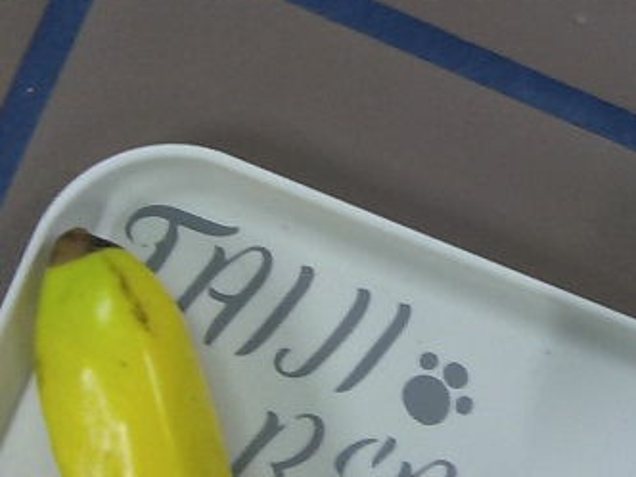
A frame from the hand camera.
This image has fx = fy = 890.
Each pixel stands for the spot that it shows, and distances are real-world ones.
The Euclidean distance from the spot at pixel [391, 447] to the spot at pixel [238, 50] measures 114 mm.
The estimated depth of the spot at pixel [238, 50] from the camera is 237 mm.
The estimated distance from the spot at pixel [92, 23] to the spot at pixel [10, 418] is 102 mm.
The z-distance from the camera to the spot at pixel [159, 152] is 228 mm.
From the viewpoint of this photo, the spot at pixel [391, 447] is 244 mm away.
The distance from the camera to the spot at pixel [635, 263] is 244 mm.
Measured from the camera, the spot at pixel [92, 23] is 236 mm away.
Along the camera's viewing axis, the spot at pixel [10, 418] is 239 mm out.
